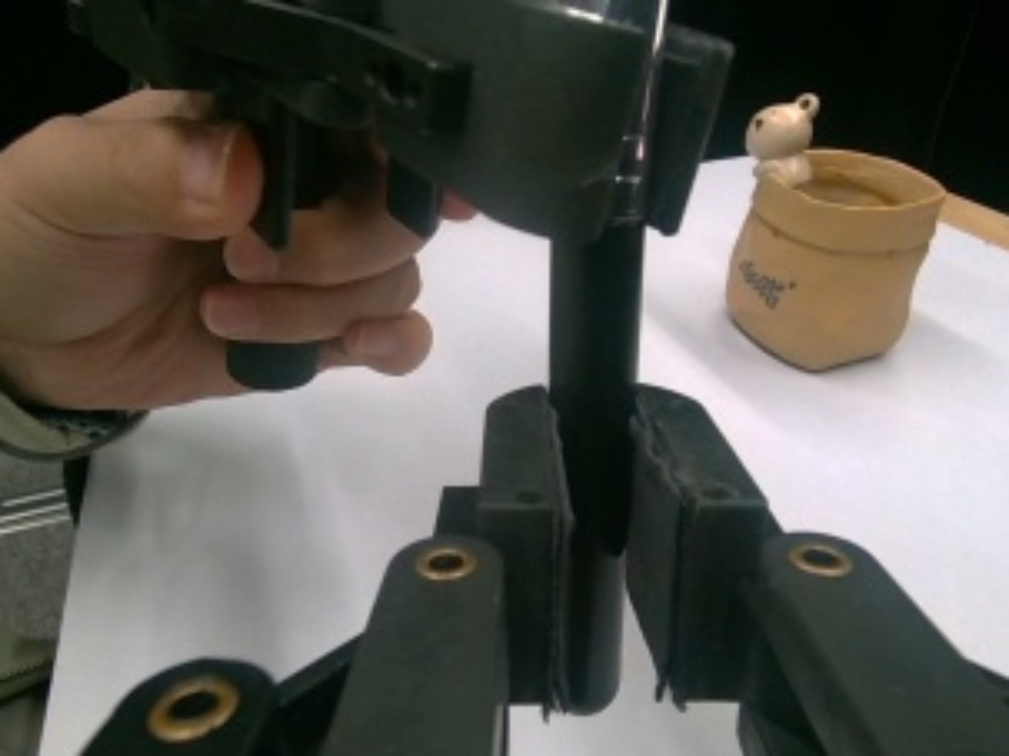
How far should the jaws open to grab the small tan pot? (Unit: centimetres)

Probably around 7.5 cm.

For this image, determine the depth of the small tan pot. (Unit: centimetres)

Its depth is about 28.8 cm.

